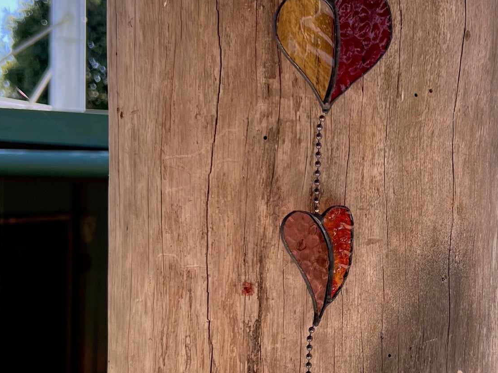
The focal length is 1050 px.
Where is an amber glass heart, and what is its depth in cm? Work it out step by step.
Pixel: (334, 36)
Edge pixels: (295, 64), (386, 1)
Span in pixels = √((386 − 295)² + (64 − 1)²) = 111 px
Physical span ≈ 6.2 cm
Depth = focal length × physical span ÷ span in pixels = 1050 × 6.2 ÷ 111 = 58.6 cm
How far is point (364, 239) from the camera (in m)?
0.591
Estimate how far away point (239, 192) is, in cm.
59.0
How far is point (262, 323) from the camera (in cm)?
59.1
